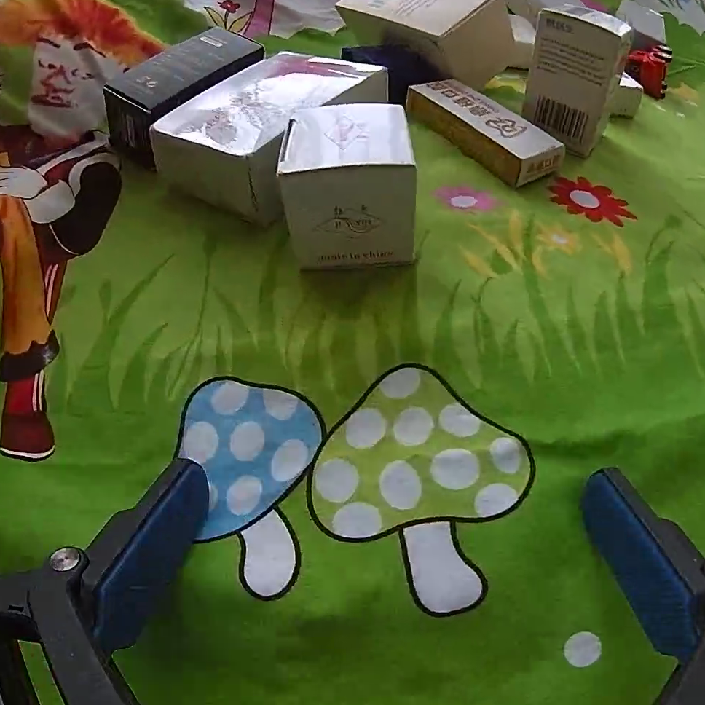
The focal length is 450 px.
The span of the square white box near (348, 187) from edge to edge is 40 millimetres.
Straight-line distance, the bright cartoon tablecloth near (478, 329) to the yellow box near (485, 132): 97 millimetres.
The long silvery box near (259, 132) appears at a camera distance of 145 millimetres.
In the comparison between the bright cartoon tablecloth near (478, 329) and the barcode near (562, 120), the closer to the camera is the bright cartoon tablecloth.
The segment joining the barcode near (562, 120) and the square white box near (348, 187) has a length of 133 millimetres.
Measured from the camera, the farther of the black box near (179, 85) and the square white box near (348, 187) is the black box.
